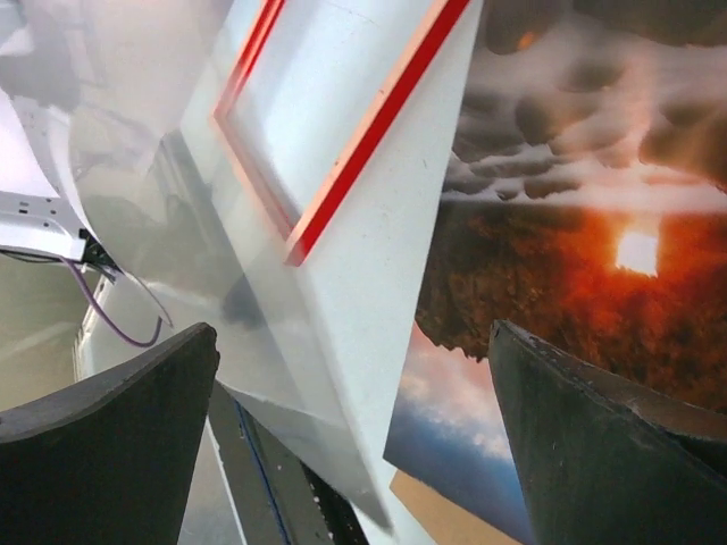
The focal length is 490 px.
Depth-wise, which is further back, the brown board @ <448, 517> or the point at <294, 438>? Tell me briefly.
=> The point at <294, 438> is deeper.
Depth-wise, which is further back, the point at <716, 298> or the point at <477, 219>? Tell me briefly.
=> The point at <477, 219> is deeper.
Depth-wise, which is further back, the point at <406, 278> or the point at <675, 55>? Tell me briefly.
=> The point at <406, 278> is deeper.
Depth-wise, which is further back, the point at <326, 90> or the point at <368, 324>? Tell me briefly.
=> The point at <326, 90> is deeper.
